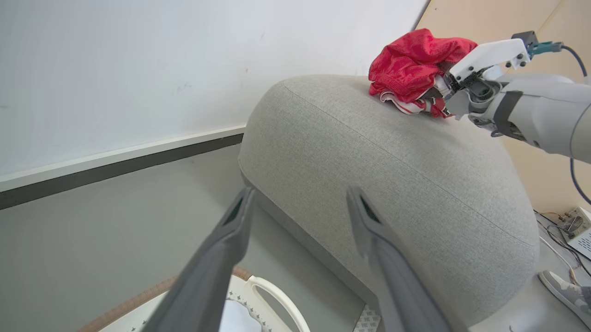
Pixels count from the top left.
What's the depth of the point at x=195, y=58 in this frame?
About 508 mm
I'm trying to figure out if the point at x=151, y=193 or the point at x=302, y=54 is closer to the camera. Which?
The point at x=151, y=193
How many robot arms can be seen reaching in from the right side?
One
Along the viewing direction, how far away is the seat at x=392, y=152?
About 354 mm
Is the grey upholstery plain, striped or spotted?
Plain
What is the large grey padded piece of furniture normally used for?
Sitting on
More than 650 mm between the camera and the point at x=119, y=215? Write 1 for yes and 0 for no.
0
